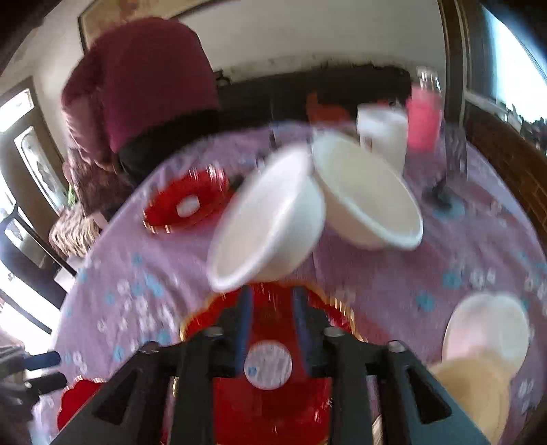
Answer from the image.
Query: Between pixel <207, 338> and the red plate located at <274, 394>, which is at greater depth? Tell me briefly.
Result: My answer is the red plate located at <274, 394>.
